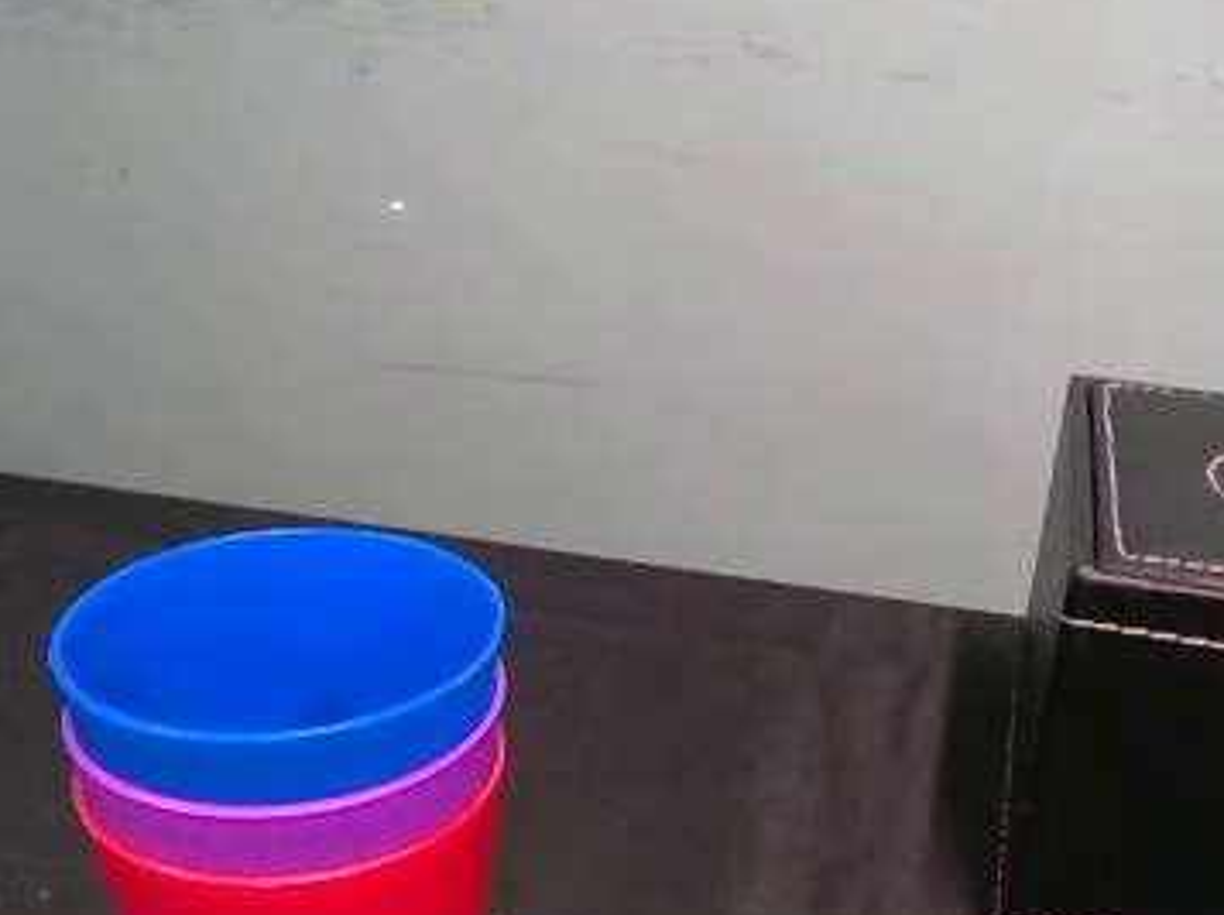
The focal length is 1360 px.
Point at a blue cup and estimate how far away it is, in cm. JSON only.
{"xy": [286, 663], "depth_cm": 22.8}
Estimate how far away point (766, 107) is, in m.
0.660
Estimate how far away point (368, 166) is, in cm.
70.3
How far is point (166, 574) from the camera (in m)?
0.210
